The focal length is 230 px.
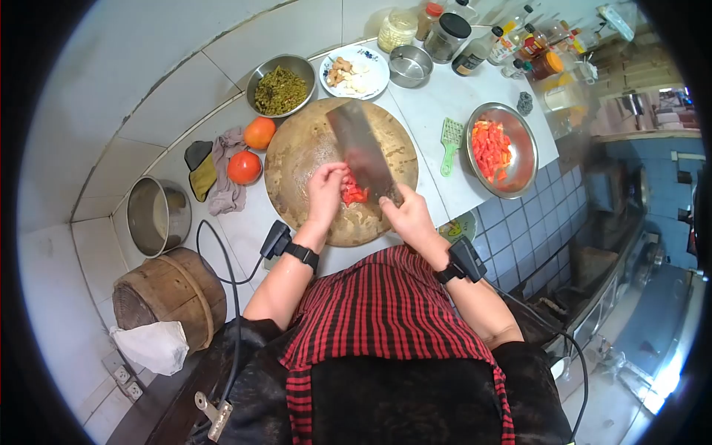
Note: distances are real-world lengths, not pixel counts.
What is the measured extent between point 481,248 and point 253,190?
1.47m

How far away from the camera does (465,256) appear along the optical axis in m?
0.32

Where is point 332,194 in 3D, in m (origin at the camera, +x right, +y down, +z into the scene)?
(-0.058, -0.050, 0.398)

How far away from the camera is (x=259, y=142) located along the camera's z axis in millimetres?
489

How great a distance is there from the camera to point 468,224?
47.19 inches

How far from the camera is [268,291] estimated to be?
1.099 feet

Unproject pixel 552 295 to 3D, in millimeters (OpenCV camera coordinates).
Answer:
(1900, 742, 1640)

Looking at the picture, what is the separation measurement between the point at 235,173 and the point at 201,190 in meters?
0.15

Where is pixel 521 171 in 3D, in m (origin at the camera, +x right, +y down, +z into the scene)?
(0.514, -0.167, 0.605)

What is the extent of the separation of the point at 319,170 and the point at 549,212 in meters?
2.04

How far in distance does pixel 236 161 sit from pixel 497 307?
2.102 ft

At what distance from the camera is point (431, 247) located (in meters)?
0.36

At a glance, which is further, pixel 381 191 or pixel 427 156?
pixel 427 156

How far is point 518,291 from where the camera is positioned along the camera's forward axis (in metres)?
1.55

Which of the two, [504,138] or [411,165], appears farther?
[504,138]

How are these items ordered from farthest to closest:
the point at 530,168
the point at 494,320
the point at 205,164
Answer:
the point at 530,168, the point at 205,164, the point at 494,320

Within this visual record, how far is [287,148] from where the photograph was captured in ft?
1.68

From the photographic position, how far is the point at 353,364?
0.576 ft

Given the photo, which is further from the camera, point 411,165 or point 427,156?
point 427,156

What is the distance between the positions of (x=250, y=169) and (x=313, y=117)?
20.4 centimetres

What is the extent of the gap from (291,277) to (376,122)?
40.4cm

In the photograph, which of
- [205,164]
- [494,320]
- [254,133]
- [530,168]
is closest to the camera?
[494,320]

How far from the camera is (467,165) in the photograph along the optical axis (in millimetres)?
607
